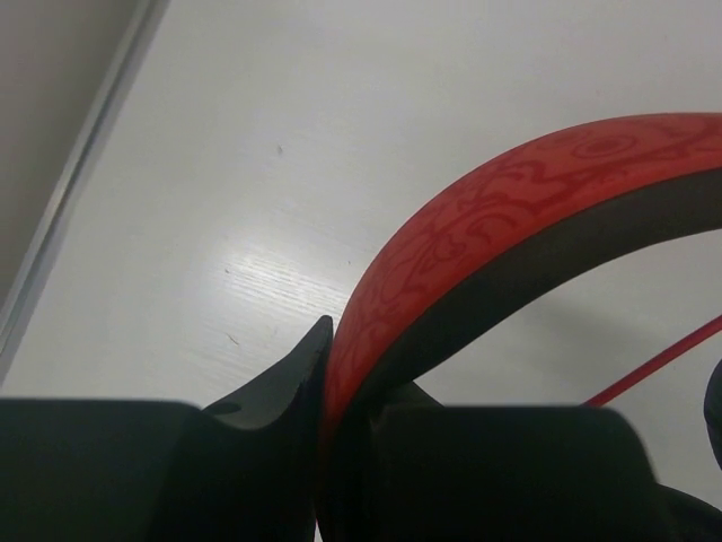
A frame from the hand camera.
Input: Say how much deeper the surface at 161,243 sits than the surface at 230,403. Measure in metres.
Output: Roughly 0.316m
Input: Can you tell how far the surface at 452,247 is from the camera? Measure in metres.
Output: Roughly 0.072m
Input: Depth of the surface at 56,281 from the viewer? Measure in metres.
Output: Roughly 0.390m
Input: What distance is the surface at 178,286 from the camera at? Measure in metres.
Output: Roughly 0.383m
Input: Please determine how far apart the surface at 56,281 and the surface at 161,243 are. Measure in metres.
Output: Roughly 0.101m
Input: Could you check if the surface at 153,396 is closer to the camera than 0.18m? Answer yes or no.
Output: No
